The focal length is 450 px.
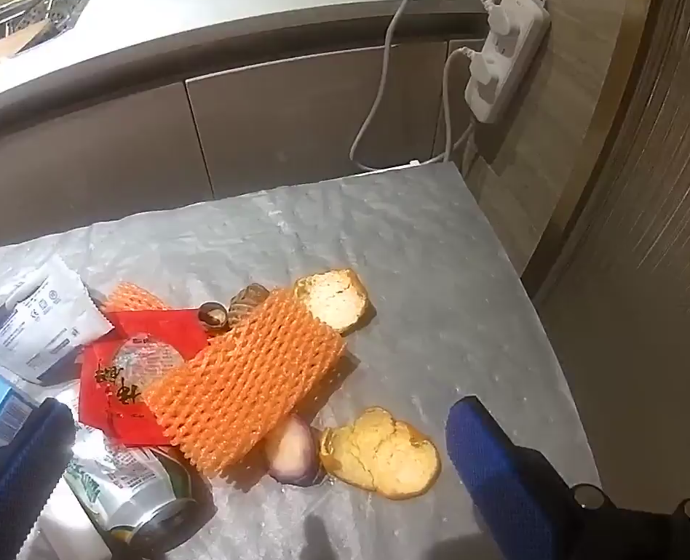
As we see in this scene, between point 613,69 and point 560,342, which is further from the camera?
point 560,342

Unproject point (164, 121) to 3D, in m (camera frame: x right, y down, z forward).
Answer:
(-0.185, -0.169, 0.424)

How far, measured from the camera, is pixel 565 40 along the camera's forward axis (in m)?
0.345

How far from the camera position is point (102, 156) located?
0.426 meters

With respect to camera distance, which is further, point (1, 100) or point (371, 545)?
point (1, 100)

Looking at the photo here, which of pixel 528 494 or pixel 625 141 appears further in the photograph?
pixel 625 141

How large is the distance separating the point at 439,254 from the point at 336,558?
0.263 metres

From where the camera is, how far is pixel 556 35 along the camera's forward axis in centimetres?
35.4

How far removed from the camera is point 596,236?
34.6 cm

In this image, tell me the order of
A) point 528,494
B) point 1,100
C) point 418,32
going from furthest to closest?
point 418,32 > point 1,100 > point 528,494

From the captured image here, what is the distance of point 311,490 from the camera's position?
0.905 feet

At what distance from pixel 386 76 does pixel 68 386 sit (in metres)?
0.436

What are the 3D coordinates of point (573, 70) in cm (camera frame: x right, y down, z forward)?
(22.6, -19.3, 35.5)

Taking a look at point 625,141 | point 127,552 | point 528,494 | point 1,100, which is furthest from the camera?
point 1,100

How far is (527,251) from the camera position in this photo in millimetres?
522

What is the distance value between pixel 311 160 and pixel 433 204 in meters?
0.177

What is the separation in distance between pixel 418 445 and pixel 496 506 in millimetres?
204

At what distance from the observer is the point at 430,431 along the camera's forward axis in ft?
0.996

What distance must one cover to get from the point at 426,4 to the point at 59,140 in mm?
419

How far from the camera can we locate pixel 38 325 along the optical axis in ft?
0.880

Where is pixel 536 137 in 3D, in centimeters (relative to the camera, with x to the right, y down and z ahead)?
(21.7, -15.3, 44.7)

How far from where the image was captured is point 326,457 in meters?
0.264

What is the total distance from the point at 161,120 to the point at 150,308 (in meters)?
0.214
